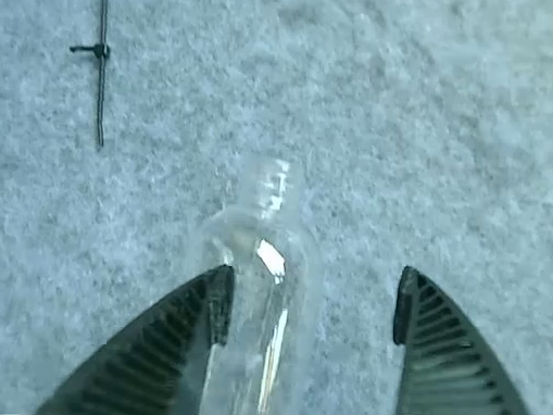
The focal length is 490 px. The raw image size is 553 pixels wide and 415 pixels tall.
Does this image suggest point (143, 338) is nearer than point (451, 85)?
Yes

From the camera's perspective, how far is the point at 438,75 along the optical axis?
0.546ft

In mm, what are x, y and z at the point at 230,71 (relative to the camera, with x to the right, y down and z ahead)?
(-16, -48, 172)

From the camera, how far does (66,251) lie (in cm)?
17.1

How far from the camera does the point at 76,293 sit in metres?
0.169

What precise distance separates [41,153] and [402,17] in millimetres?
136

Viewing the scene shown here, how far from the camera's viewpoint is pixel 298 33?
0.563 feet

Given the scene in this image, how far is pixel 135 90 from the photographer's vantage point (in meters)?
0.175

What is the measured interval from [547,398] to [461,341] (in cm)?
8.1

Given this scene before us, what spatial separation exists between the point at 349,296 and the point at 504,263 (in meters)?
0.051

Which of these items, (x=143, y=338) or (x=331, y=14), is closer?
(x=143, y=338)

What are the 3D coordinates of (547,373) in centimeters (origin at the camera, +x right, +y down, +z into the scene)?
(8.4, 5.2, 15.5)

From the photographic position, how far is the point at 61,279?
170mm

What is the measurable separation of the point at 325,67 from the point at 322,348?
0.095 meters

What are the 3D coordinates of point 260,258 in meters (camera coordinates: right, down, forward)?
(-0.005, 0.017, 0.166)

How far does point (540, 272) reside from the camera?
15.8 cm

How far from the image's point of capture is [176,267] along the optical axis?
0.168 meters

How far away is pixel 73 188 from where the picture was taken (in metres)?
0.173

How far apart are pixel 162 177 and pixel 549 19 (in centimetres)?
14.3

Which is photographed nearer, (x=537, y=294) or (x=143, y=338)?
(x=143, y=338)

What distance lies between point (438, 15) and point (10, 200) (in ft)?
0.537
